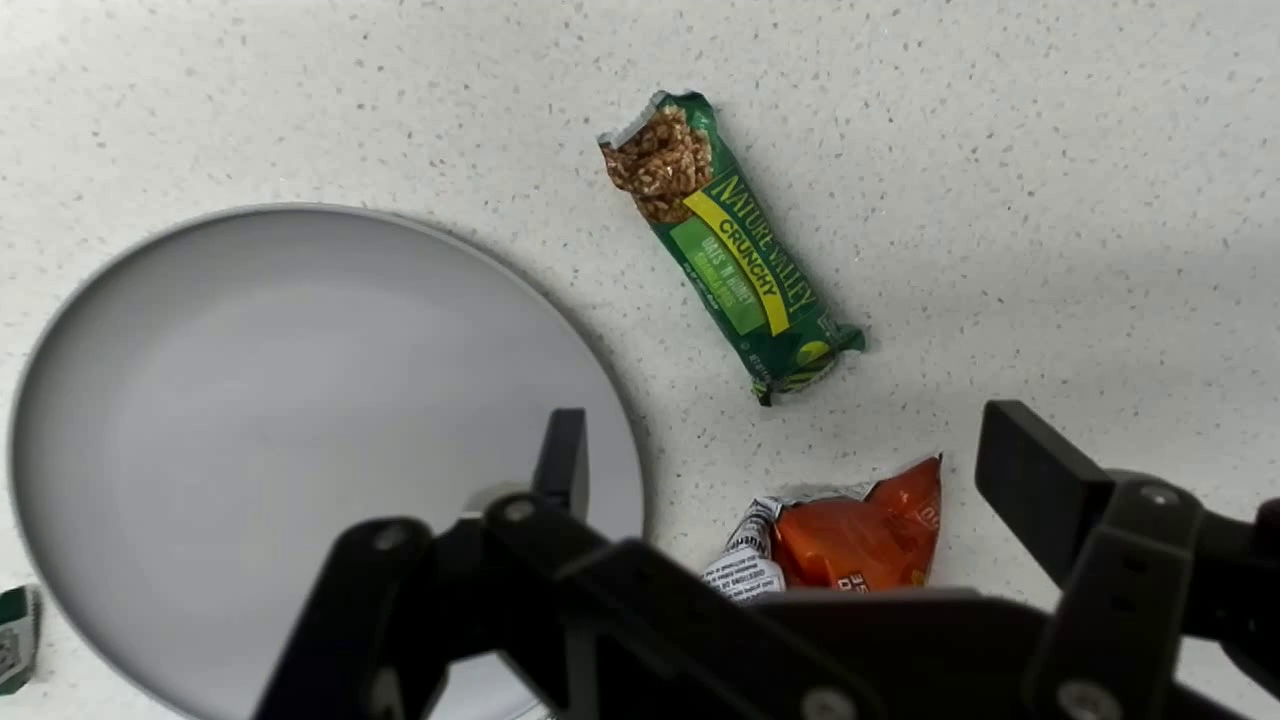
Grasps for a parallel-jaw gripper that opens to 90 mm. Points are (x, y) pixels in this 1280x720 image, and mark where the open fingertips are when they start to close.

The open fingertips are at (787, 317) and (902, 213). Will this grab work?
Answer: No

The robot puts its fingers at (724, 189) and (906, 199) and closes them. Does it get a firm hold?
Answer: No

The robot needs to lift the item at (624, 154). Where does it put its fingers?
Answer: [[669, 297], [792, 213]]

